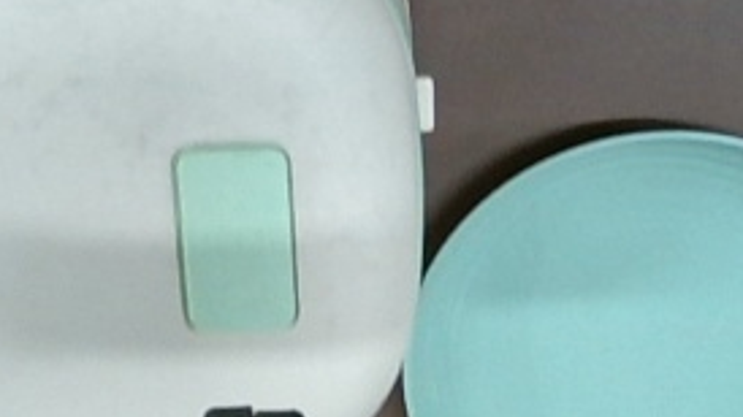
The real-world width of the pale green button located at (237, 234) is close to 2.6 cm.
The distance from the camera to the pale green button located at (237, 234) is 22.9 cm.
